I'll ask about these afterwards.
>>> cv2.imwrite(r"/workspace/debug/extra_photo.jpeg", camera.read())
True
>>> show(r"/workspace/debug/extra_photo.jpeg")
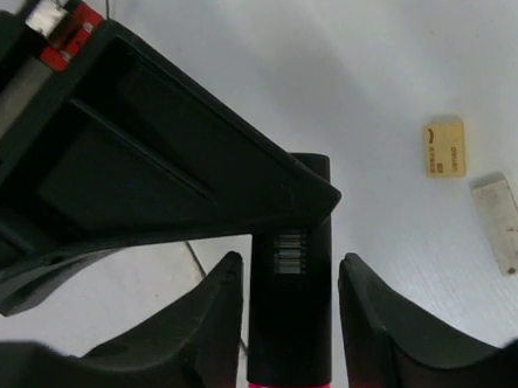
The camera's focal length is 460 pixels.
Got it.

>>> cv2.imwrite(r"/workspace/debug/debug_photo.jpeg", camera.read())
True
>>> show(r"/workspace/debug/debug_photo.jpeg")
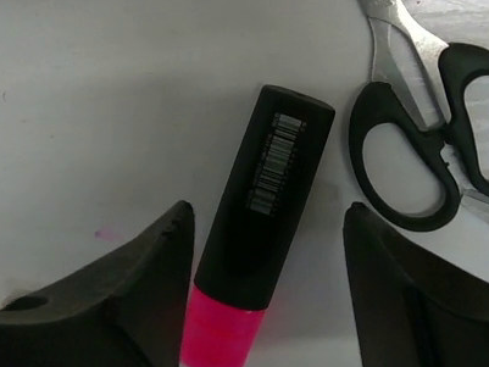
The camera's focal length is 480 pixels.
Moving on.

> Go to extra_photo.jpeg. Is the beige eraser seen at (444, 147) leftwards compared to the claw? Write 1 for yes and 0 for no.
0
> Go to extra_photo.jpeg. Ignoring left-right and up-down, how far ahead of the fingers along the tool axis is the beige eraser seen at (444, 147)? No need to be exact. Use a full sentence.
The along-axis distance from the fingertips to the beige eraser seen at (444, 147) works out to 12 centimetres.
